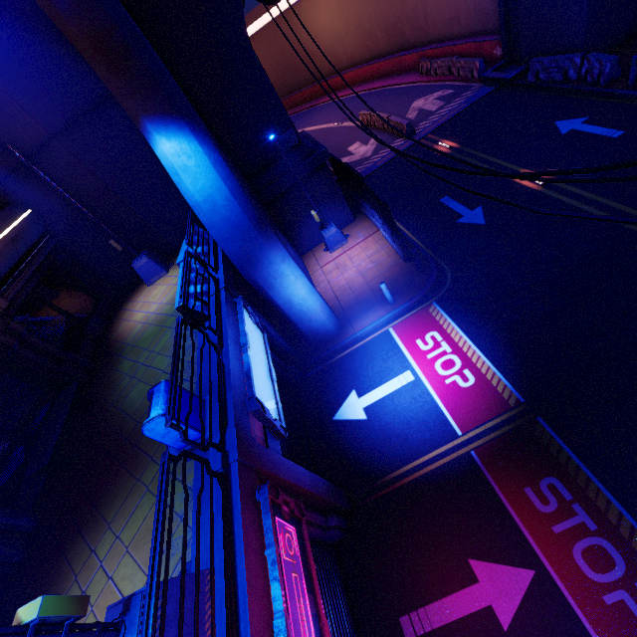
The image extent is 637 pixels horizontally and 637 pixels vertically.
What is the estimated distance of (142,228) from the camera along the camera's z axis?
1294 cm

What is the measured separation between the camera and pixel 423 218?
14289 millimetres

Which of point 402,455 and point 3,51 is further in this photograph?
point 3,51

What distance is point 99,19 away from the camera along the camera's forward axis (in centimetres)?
764

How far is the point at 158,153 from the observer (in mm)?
8961

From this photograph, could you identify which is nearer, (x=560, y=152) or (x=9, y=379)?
(x=9, y=379)

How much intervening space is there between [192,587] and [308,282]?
26.8 feet

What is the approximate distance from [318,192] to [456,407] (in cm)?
1124

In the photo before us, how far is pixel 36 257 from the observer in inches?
432

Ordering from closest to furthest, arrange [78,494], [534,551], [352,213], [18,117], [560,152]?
1. [534,551]
2. [78,494]
3. [18,117]
4. [560,152]
5. [352,213]

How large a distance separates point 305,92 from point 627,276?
37.7m

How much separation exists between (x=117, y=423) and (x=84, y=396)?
2074 mm

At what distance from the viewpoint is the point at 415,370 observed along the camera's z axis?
395 inches

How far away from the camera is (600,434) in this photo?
6.96 m

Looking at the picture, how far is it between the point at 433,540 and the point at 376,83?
33755 millimetres

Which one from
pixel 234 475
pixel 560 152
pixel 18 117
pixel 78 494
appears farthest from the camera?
pixel 560 152

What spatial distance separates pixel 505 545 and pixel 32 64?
1827 centimetres

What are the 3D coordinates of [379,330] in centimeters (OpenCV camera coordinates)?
(224, 46, 1168)

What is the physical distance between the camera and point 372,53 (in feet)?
92.7

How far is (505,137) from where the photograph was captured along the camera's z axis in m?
14.9

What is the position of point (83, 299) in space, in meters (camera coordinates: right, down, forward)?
(-9.69, -0.80, 13.11)

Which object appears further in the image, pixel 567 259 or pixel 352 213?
pixel 352 213

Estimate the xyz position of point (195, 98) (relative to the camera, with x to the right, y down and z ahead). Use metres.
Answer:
(-4.67, -8.38, 12.11)
